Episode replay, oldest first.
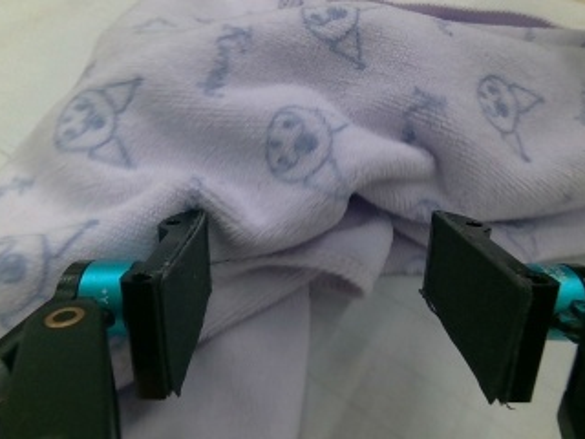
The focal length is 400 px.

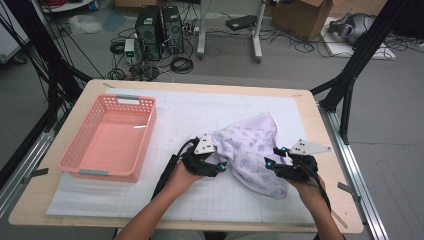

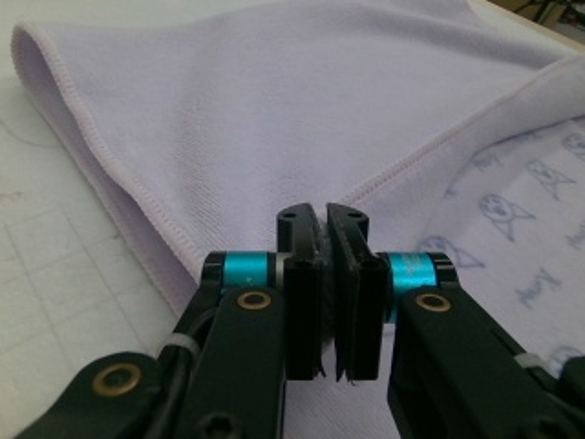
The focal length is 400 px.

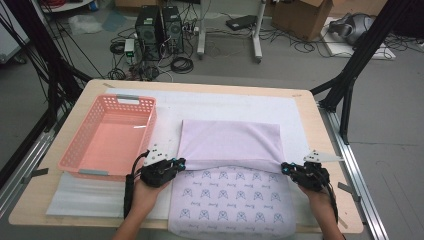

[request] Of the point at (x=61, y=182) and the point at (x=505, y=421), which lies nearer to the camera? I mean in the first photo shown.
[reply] point at (x=61, y=182)
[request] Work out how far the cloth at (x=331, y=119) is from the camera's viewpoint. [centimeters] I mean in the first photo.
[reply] 10
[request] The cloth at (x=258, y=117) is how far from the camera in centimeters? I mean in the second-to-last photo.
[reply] 21
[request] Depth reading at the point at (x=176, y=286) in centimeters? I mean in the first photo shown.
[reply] 7
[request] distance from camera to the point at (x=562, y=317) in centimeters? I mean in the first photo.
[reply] 7
